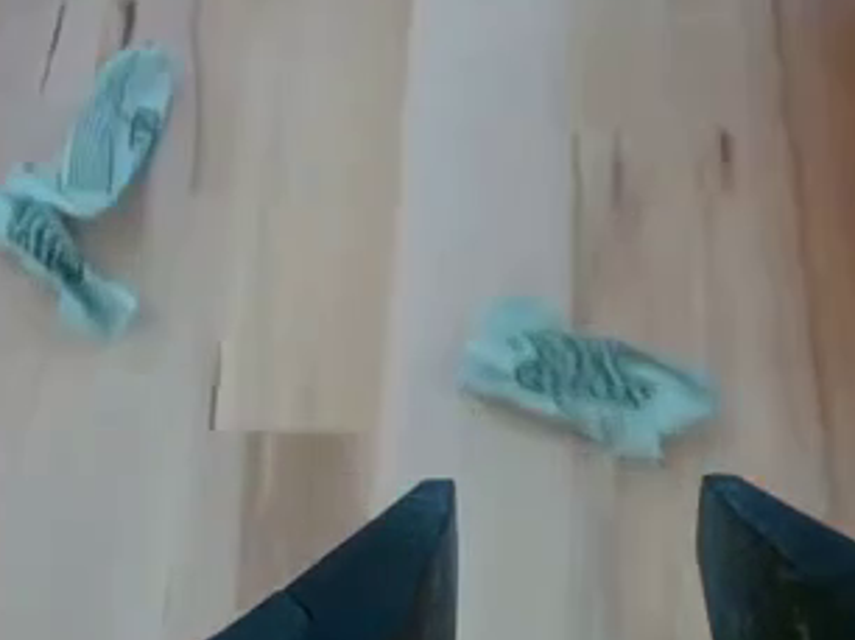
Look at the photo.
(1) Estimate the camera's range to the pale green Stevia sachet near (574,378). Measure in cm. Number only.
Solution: 19.6
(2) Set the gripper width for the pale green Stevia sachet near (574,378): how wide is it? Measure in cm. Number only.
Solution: 2.0
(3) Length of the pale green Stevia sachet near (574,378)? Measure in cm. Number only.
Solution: 5.2
